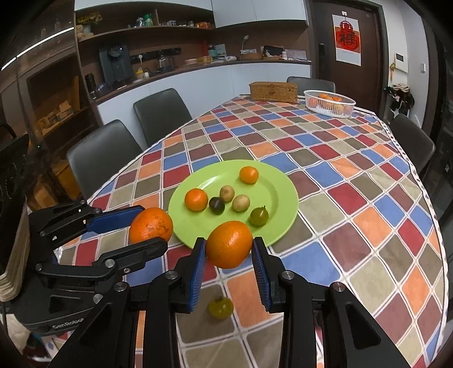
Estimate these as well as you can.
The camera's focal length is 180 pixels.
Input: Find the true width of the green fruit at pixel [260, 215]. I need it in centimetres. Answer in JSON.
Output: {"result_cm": 2.8}
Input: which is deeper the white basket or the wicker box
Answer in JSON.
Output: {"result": "wicker box"}
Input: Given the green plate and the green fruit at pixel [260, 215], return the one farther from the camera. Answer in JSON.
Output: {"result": "green plate"}
